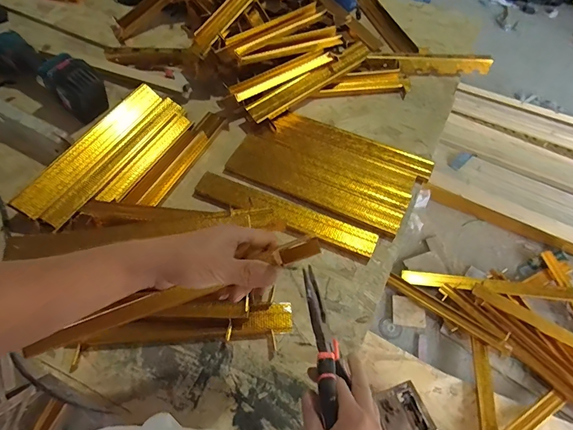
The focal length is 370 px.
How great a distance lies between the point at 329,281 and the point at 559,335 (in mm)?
1214

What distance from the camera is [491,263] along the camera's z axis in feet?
5.034

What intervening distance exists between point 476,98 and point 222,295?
2.088 m

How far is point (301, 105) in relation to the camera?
0.815m

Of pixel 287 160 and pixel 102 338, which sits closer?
pixel 102 338

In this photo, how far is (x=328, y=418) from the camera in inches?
13.39

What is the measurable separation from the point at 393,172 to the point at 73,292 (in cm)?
59.1

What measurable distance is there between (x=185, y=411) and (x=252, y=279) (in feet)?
1.013

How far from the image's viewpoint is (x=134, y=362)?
561 millimetres

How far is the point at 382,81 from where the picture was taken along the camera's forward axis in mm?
856

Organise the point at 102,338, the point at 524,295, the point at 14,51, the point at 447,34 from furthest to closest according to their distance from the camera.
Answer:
the point at 524,295 > the point at 447,34 > the point at 14,51 > the point at 102,338

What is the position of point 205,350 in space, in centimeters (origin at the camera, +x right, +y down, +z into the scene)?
(-12.6, 21.1, 57.0)

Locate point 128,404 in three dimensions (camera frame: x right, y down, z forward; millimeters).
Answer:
(-230, 275, 534)

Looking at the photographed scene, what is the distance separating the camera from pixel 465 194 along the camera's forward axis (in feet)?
5.020

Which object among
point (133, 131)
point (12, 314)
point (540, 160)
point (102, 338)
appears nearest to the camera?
point (12, 314)

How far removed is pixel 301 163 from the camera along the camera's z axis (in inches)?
29.29

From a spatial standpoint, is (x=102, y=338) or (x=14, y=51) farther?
(x=14, y=51)

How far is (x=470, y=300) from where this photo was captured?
1.398 m

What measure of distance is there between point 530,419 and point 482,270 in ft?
1.782

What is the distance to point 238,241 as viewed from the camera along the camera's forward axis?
0.367 metres

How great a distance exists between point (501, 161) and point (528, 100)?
50.1 centimetres

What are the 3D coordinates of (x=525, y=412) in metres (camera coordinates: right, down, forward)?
(0.784, 0.649, 1.205)

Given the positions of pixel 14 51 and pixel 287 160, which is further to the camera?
pixel 14 51
